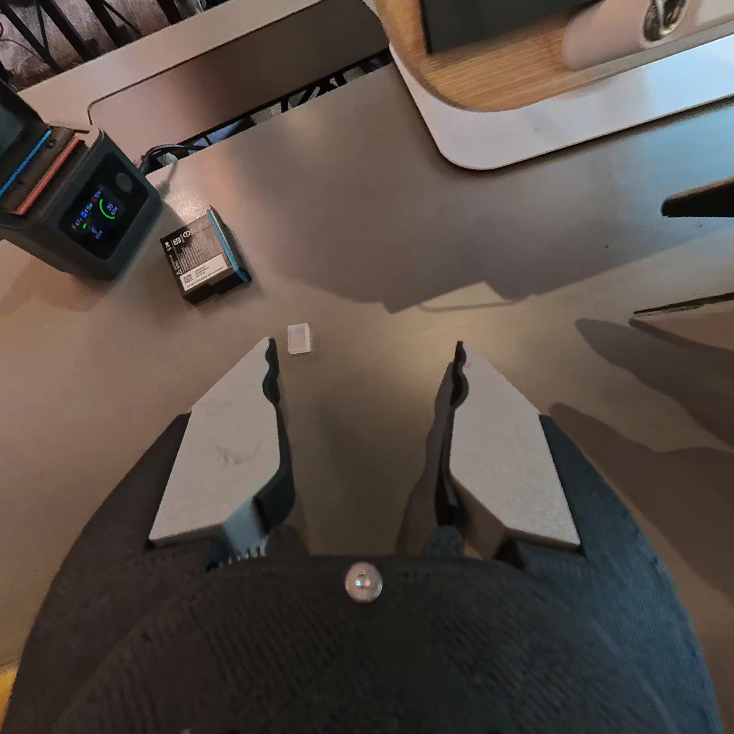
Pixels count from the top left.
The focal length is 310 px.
How far from the camera would you say point x=45, y=151 is, in inches?
Around 6 inches.

What's the distance to point x=516, y=9 from the camera position, in inches?
Around 4 inches.

Report the depth value at point x=363, y=30. Report lengths in inches.
Around 10 inches.

